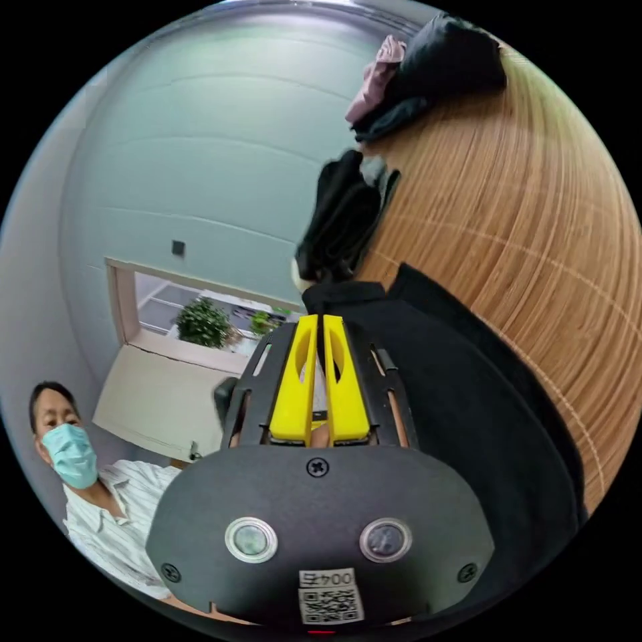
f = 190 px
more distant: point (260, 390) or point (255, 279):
point (255, 279)
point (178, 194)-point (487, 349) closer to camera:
point (487, 349)
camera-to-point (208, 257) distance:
1.30 meters
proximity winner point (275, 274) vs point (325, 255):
point (325, 255)
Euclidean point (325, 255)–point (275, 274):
1.24 meters
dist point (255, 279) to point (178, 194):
0.97 meters
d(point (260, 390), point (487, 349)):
0.18 meters
